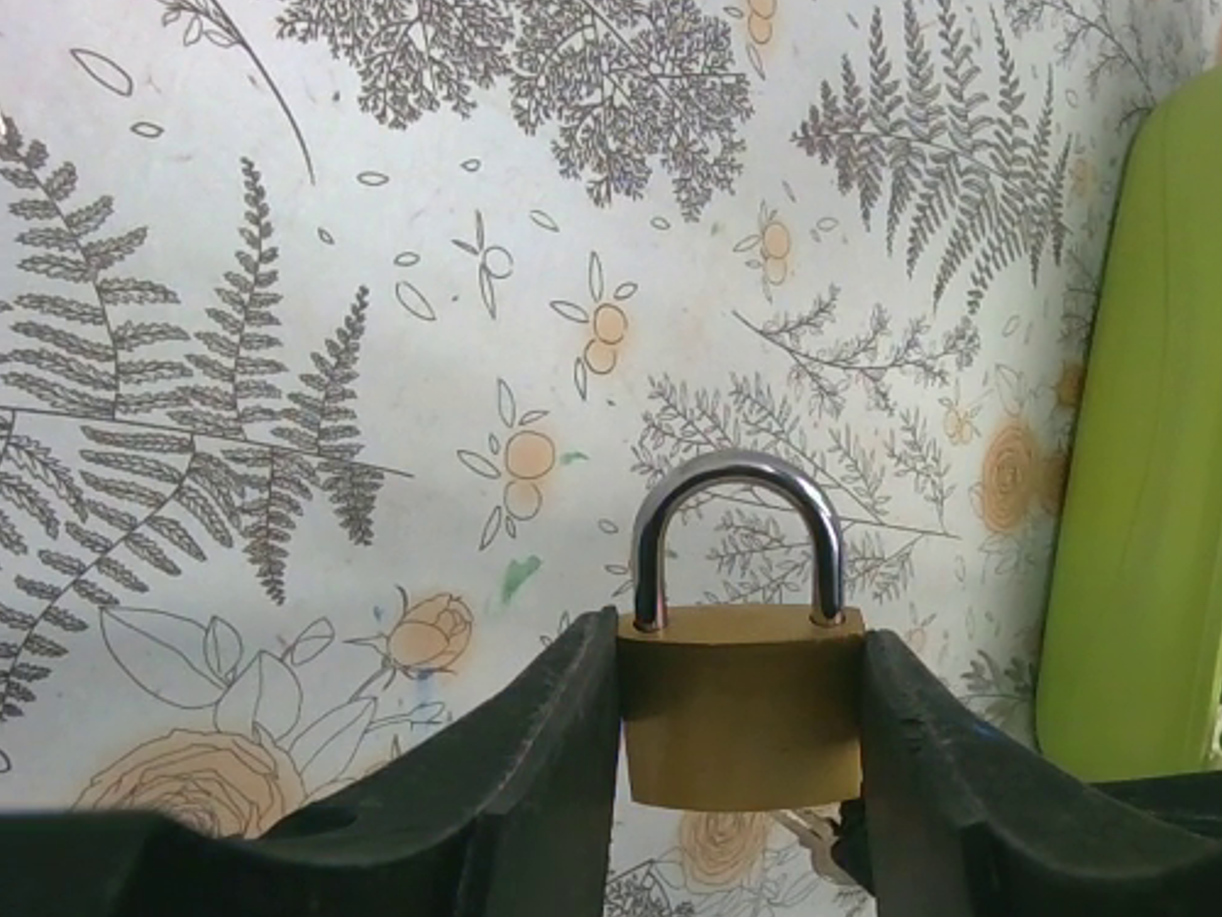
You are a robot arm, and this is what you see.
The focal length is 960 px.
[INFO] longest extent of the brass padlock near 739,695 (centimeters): 5.2
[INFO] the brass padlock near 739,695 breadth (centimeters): 3.5
